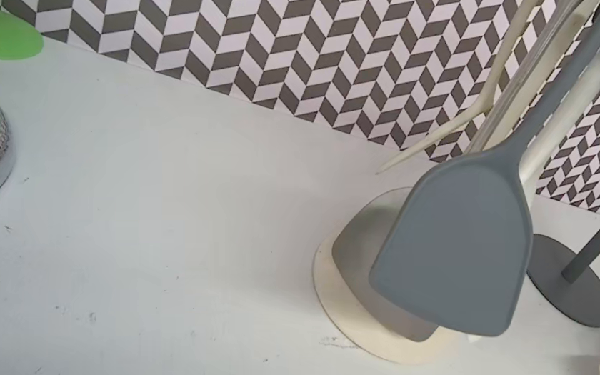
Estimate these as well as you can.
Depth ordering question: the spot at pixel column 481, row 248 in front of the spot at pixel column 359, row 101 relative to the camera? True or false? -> true
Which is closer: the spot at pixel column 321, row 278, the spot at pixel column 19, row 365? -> the spot at pixel column 19, row 365
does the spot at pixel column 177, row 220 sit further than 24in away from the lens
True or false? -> false
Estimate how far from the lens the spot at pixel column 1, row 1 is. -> 19.4in
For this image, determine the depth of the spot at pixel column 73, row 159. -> 16.2in
